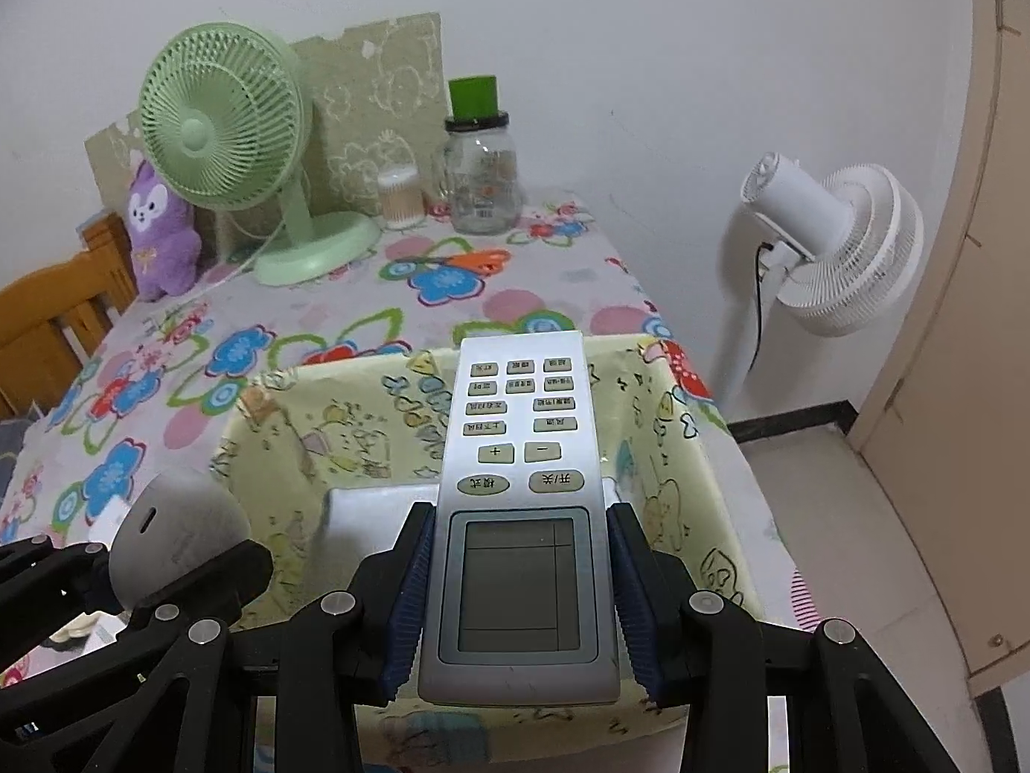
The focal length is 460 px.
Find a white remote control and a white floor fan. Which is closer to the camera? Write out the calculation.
White remote control: at (519, 603), depth ≈ 9.4 cm
White floor fan: at (845, 253), depth ≈ 48.3 cm
Compare the depths: 9.4 < 48.3
Answer: white remote control
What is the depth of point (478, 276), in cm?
44.0
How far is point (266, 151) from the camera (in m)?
0.341
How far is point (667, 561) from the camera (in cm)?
9.1
